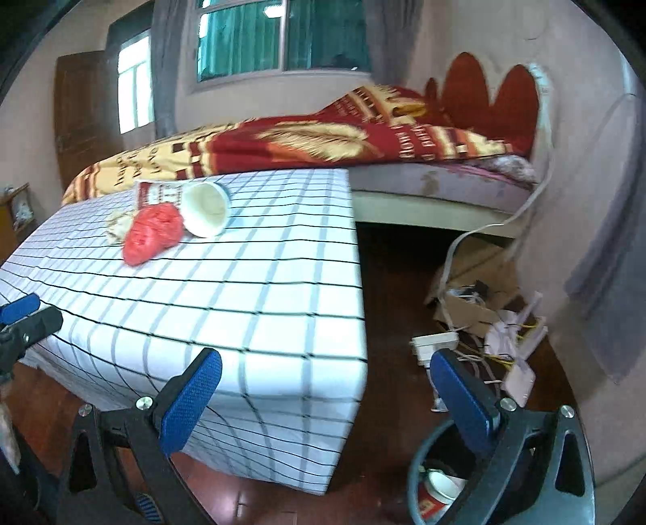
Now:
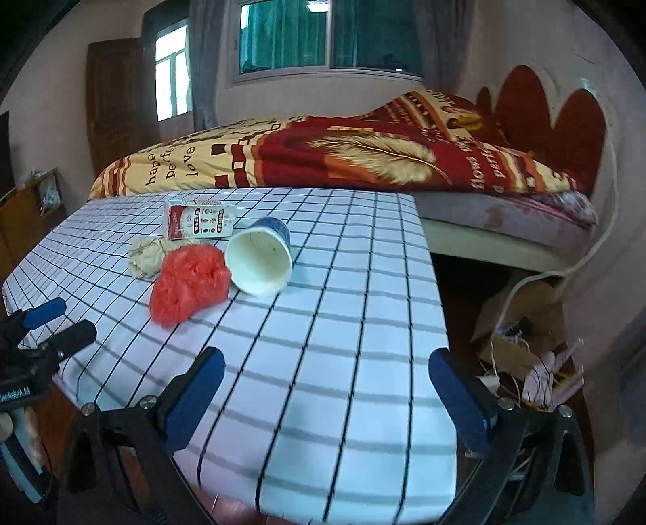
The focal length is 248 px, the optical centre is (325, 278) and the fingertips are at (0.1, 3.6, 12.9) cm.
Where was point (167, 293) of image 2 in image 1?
[136, 236]
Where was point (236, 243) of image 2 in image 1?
[189, 198]
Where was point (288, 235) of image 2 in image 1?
[231, 198]
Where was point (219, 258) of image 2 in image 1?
[176, 210]
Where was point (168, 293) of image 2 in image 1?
[137, 236]
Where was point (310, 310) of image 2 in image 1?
[242, 239]
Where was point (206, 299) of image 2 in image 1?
[165, 238]
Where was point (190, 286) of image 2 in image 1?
[154, 229]
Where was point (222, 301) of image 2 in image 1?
[177, 244]
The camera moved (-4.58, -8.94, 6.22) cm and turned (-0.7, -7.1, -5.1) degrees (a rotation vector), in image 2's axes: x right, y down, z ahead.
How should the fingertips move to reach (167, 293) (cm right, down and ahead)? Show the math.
Same point in image 1: (136, 236)
Lens distortion: too large to triangulate
Depth by eye ≈ 20.6 cm
Right of the camera ≈ -15.5 cm
Down from the camera ≈ 1.4 cm
From the fingertips = (right, down, depth) − fingertips = (-15.5, 1.4, 20.6) − (0.1, 3.6, 12.9) = (-15.6, -2.2, 7.7) cm
Is that point where the fingertips would close? no
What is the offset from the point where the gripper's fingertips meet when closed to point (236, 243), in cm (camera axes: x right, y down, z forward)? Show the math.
Same point in image 1: (189, 198)
Lens distortion: too large to triangulate
Depth by eye ≈ 23.0 cm
Right of the camera ≈ -8.8 cm
Down from the camera ≈ -3.4 cm
From the fingertips = (right, down, depth) − fingertips = (-8.8, -3.4, 23.0) − (0.1, 3.6, 12.9) = (-8.9, -7.0, 10.1) cm
Is that point where the fingertips would close? no
